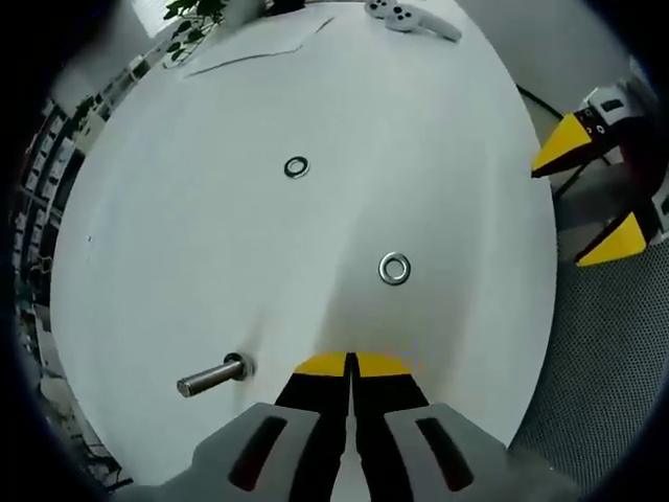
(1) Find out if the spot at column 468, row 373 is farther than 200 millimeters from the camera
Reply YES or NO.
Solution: NO
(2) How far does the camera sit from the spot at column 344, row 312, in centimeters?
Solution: 12.9 centimeters
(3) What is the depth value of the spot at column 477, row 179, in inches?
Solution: 5.6 inches
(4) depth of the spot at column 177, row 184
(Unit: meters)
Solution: 0.162 meters
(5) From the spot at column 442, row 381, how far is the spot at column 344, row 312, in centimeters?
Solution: 8.0 centimeters
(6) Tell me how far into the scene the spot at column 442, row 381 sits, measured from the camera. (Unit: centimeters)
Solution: 11.5 centimeters
